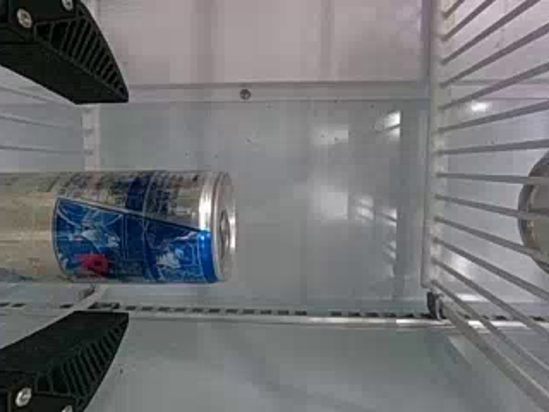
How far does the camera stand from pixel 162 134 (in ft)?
1.02

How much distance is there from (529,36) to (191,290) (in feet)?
0.94

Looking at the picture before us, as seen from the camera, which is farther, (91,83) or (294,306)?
(294,306)

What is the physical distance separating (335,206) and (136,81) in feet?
0.64

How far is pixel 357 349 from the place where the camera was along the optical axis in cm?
25.1

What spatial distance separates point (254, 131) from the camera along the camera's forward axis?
30.9cm

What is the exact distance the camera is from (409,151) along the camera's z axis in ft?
1.00

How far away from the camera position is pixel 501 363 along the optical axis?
21.0cm

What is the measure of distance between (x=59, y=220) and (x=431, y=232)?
0.26 metres

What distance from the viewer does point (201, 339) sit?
0.26 m

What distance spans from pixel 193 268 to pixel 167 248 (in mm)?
14

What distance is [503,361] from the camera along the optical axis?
210 mm

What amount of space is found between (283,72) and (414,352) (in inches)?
8.97

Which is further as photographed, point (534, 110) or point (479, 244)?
point (479, 244)

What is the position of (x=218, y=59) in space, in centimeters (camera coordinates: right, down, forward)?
(-4.6, -12.0, 30.2)

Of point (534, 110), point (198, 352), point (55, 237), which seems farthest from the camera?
point (198, 352)

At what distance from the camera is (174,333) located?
0.27 meters

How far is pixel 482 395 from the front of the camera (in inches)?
7.92

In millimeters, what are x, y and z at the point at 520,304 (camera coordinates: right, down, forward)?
(211, 85, 324)

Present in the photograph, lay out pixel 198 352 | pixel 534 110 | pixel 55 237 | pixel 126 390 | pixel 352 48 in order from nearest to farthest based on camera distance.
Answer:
1. pixel 55 237
2. pixel 534 110
3. pixel 126 390
4. pixel 198 352
5. pixel 352 48

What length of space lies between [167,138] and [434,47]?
0.22m

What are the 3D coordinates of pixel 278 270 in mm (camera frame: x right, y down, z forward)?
(3, 55, 319)

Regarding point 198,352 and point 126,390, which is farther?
point 198,352
